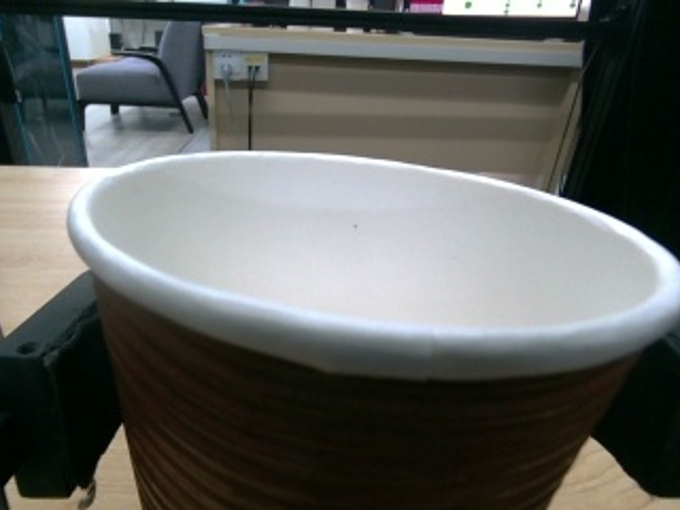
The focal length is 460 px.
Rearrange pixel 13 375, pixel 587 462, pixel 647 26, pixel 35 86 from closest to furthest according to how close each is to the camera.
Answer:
pixel 13 375 < pixel 587 462 < pixel 647 26 < pixel 35 86

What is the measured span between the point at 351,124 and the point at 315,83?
18.0 centimetres

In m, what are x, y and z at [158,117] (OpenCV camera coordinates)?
(-1.478, -1.114, 3.634)

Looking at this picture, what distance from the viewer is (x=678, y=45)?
109.6cm

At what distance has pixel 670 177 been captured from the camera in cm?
123.9

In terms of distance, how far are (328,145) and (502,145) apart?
60.5 centimetres

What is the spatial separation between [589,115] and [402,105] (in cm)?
55.6

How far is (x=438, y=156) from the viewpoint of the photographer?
165.0 cm

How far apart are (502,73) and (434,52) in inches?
9.70

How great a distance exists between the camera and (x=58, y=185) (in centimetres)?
37.9

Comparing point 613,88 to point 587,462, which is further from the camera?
point 613,88

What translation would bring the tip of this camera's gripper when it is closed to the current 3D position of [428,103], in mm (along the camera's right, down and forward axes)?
(290, -513, 1451)

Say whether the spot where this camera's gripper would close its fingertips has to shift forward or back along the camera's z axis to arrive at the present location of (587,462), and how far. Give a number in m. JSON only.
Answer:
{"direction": "forward", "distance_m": 0.060}

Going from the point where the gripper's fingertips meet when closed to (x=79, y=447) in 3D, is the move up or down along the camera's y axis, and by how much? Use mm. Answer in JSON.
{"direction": "down", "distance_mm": 23}

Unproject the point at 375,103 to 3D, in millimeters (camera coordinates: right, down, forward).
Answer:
(113, -505, 1548)

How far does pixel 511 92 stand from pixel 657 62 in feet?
1.61

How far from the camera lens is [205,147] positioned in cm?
294.1

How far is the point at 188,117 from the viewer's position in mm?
3169

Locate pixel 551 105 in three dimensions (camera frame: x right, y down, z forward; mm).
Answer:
(700, -500, 1594)

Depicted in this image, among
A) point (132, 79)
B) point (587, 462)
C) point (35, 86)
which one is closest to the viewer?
point (587, 462)

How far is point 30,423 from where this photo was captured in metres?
0.06

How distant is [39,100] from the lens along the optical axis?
6.370 feet

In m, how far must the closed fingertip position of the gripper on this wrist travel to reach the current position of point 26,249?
0.26

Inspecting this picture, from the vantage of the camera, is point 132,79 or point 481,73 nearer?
point 481,73

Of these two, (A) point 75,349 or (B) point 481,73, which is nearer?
(A) point 75,349

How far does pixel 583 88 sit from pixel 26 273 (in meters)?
1.41

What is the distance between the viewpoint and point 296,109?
5.025 feet
